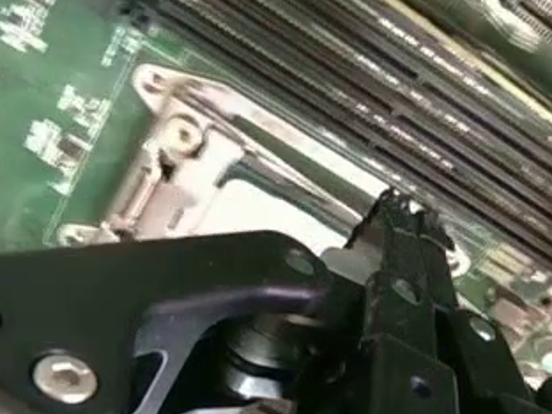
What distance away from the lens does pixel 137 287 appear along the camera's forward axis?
3.51 inches

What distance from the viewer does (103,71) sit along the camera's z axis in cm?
18.4

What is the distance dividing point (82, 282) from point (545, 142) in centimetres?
12.9

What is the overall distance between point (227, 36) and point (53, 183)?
0.067m

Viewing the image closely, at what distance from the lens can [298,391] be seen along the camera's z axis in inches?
4.31

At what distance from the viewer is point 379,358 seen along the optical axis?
0.091 metres

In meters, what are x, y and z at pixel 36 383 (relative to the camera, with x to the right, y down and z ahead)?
(-0.023, 0.017, 0.069)

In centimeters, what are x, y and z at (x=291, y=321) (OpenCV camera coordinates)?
(0.2, 1.7, 10.6)

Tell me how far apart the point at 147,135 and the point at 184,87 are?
0.055 feet

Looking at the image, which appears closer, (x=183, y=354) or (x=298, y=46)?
(x=183, y=354)

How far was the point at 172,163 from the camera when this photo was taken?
19.1cm

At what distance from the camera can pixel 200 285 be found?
0.095 metres

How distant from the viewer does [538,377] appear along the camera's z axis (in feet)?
0.684

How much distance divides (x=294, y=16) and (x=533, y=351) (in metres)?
0.123

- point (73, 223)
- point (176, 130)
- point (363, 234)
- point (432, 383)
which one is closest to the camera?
point (432, 383)

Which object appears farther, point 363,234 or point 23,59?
point 23,59

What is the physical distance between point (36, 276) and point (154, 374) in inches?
0.81

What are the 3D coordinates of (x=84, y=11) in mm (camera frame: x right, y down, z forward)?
(-45, -46, 177)

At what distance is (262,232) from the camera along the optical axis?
0.113m

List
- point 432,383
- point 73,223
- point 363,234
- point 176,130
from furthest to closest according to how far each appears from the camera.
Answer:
point 73,223 > point 176,130 > point 363,234 > point 432,383

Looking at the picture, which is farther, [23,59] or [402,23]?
[23,59]

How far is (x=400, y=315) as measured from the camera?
0.360 feet
